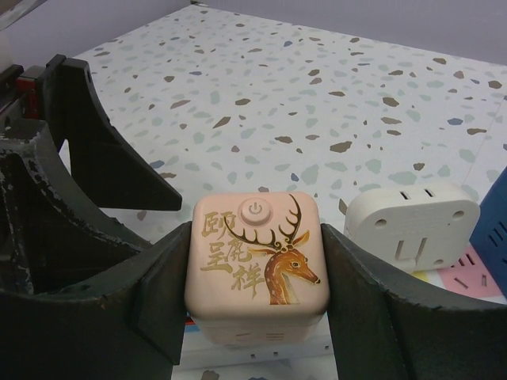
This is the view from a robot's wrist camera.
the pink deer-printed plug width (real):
2.1 inches.
